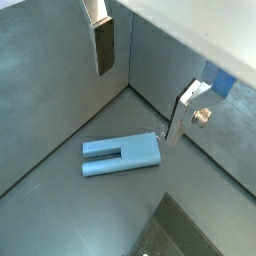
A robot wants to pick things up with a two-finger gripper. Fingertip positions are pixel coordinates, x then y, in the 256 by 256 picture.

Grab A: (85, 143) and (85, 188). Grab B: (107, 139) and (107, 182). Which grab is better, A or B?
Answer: B

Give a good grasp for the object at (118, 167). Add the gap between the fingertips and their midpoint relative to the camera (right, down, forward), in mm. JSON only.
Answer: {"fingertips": [[119, 135], [119, 182]], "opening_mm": 80, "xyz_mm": [-11, 43, 318]}

